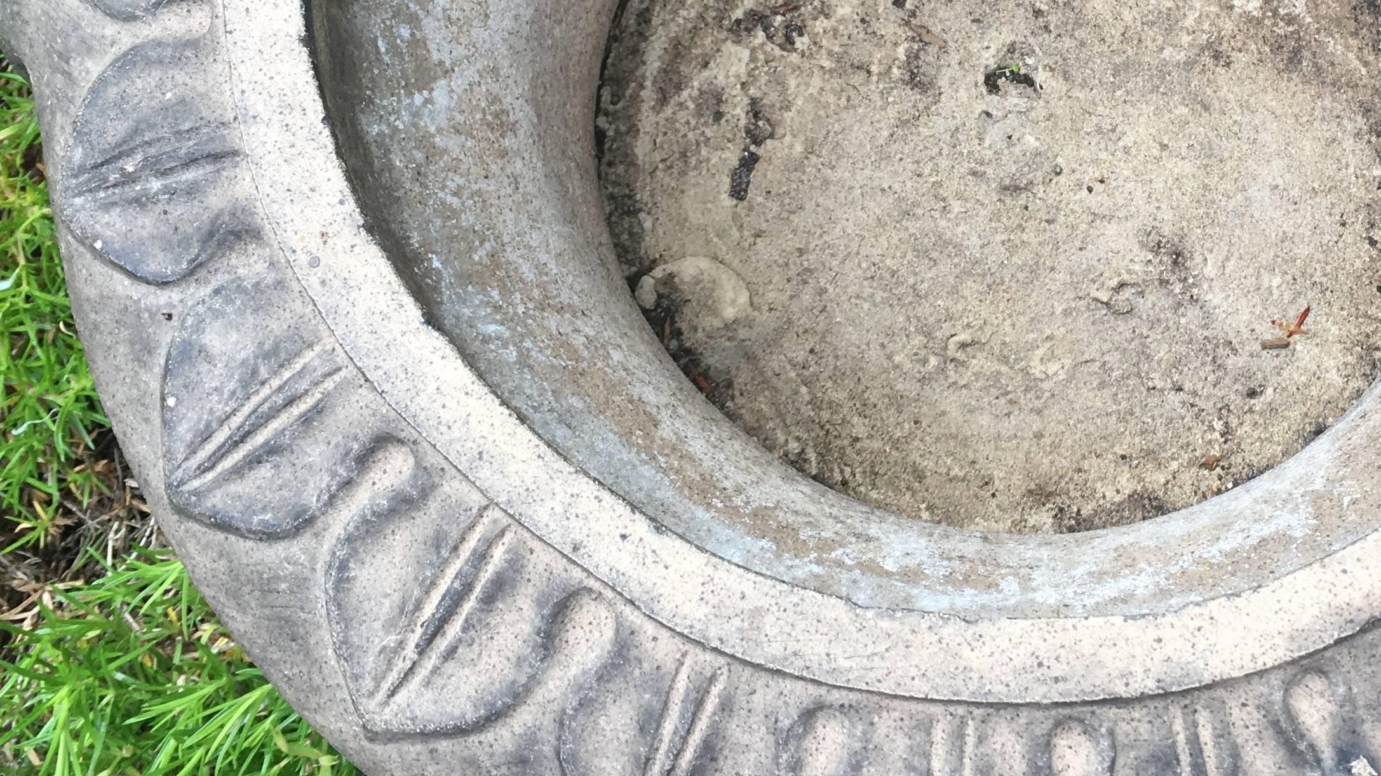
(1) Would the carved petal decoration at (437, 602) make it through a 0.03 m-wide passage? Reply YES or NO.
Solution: NO
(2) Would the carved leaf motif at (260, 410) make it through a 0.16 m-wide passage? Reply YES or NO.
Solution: YES
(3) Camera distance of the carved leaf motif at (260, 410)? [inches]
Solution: approx. 29.2 in
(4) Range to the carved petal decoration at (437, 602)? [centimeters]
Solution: approx. 73.2 cm
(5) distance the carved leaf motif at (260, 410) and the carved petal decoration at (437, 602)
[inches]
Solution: approx. 3.0 in
